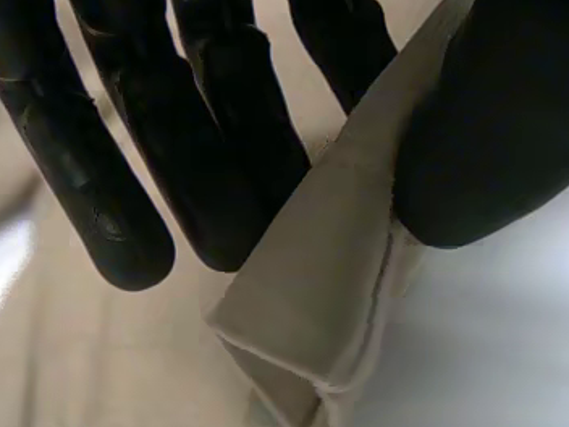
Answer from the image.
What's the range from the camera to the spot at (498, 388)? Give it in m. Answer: 0.18 meters.
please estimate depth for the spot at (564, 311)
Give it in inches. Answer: 7 inches.
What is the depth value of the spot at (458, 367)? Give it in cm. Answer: 19 centimeters.
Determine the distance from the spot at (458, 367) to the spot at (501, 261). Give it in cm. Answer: 4 centimeters.
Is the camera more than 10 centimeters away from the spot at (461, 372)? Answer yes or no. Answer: Yes.
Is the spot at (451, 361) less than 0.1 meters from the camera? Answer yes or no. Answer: No.
